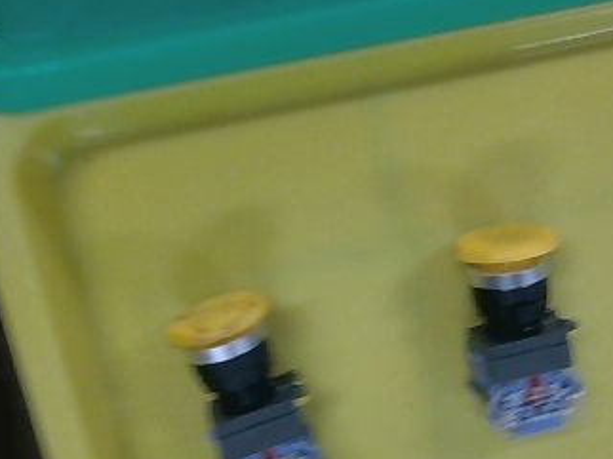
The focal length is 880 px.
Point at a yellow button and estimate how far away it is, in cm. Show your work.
Pixel: (227, 317)
Opposite edges: (170, 336), (269, 303)
Size in pixels = sqrt((269 - 170)**2 + (336 - 303)**2) = 104 px
Actual size ~ 3.6 cm
Depth = focal length * actual size / size in pixels = 880 * 3.6 / 104 = 30.5 cm
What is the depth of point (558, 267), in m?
0.34
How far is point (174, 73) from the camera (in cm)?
28.7
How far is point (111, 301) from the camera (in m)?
0.32
